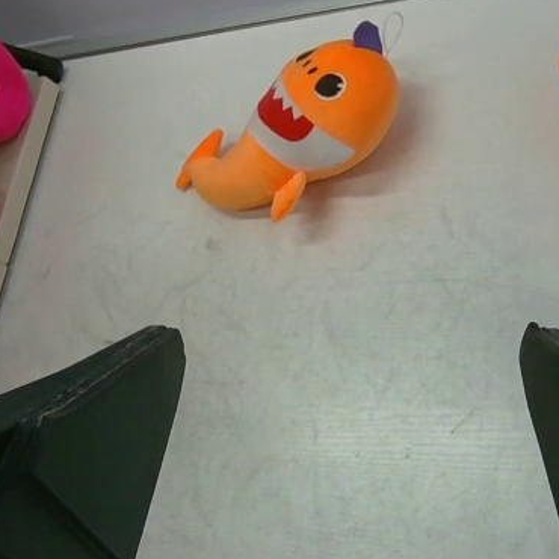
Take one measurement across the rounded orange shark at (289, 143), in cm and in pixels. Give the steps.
True size ~ 19.5 cm
Endpoints: (220, 208), (384, 56)
Size in pixels = sqrt((384 - 220)**2 + (208 - 56)**2) = 224 px
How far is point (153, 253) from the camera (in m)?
0.565
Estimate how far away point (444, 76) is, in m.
0.534
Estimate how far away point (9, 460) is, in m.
0.078
